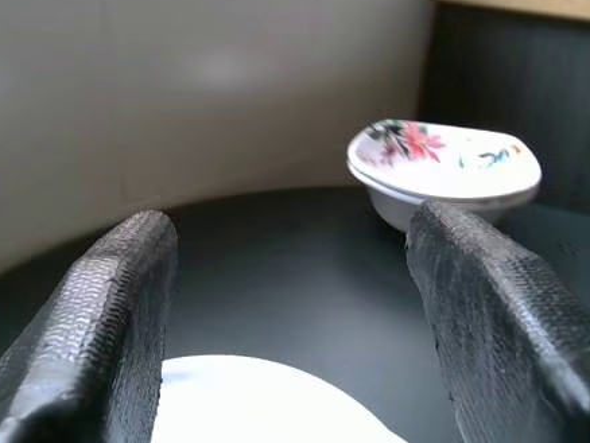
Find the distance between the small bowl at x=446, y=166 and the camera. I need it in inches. I'd estimate 17.6 in.
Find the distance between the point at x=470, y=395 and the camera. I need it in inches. I'd estimate 3.2 in.
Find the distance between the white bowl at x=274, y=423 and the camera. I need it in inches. I'd estimate 8.0 in.
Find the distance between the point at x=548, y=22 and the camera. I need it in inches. I'd estimate 18.8 in.
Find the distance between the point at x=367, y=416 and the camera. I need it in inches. I'd estimate 7.7 in.
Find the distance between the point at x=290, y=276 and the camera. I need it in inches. I'd estimate 14.2 in.
